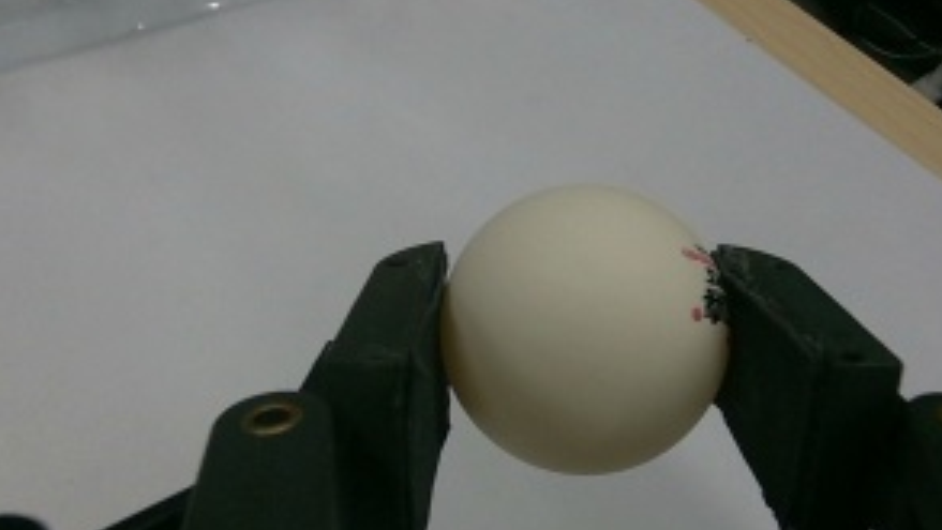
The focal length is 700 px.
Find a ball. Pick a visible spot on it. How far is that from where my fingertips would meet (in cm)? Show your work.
Where the fingertips would meet: pixel (578, 300), depth ≈ 11.2 cm
Ball: pixel (583, 332), depth ≈ 8.1 cm
Forward = object depth − fingertip depth = 8.1 − 11.2 = -3.1 cm
Right of the fingertips ≈ -0.2 cm
Down from the fingertips ≈ 0.2 cm
Straight-line distance = √(forward² + right² + down²) = √((-3.1)² + (-0.2)² + 0.2²) = 3.1 cm
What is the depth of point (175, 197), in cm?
25.2
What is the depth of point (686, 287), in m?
0.086
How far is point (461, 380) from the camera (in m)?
0.089
